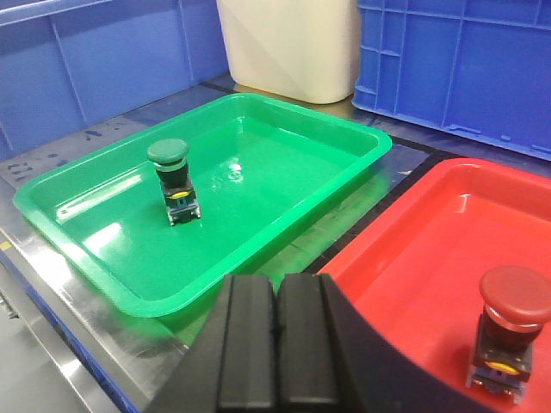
The z-distance from the camera to the green tray @ (x=284, y=172) is 468 millimetres.
Of point (x=112, y=223) and the red tray @ (x=413, y=249), the camera is closer to the red tray @ (x=413, y=249).
The distance between the camera and point (x=158, y=63) comes out to 647 millimetres.
The scene depth at point (x=232, y=352) is 83 millimetres.
The distance of the green tray @ (x=284, y=172) from the red tray @ (x=413, y=249) is about 170 millimetres.
Point (x=481, y=181) is at a depth of 397 millimetres.
Point (x=312, y=159) lies at roughly 487 millimetres from the camera.
